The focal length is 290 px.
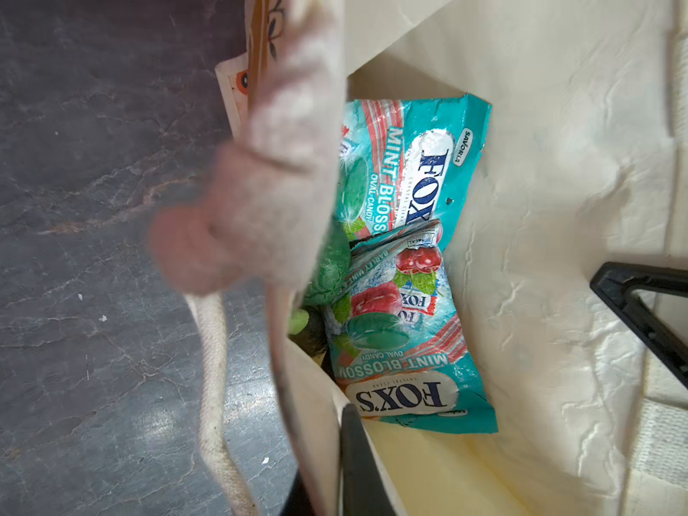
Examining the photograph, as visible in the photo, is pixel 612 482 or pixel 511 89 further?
pixel 612 482

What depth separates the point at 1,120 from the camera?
257 millimetres

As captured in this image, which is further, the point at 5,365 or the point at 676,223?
the point at 5,365

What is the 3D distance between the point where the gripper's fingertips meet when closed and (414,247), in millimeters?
164

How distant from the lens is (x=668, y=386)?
0.562 ft

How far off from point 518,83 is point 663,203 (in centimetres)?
9.5

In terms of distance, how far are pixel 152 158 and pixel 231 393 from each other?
0.266 metres

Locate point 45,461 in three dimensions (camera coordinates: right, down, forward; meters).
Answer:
(-0.303, 0.192, 0.287)

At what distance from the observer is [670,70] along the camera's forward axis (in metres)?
0.132

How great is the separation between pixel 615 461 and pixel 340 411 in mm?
227

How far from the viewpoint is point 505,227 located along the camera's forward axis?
8.85 inches

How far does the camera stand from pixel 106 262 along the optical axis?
11.61 inches

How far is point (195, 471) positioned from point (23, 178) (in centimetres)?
34.1

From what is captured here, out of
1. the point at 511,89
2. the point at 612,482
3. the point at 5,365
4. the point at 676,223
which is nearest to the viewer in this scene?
the point at 676,223

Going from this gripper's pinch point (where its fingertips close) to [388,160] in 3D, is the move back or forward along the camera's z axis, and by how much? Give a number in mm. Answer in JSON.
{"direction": "forward", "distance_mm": 110}

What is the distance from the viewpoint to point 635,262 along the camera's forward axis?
0.162m

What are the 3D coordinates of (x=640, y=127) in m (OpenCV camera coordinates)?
(0.148, -0.061, 0.148)

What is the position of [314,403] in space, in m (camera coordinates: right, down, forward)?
(-0.008, 0.038, 0.081)

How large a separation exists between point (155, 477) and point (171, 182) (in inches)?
12.32

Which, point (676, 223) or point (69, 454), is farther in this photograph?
point (69, 454)

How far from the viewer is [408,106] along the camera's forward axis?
7.39 inches

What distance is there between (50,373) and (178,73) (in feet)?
1.043

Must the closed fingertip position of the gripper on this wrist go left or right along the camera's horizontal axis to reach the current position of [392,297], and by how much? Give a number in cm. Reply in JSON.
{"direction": "right", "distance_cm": 4.1}

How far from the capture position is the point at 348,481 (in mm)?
66

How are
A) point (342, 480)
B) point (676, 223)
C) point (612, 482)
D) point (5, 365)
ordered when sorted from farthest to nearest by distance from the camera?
point (5, 365)
point (612, 482)
point (676, 223)
point (342, 480)

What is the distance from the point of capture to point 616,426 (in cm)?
19.2

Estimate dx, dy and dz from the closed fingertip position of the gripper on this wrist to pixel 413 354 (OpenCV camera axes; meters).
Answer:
(0.059, 0.022, 0.141)
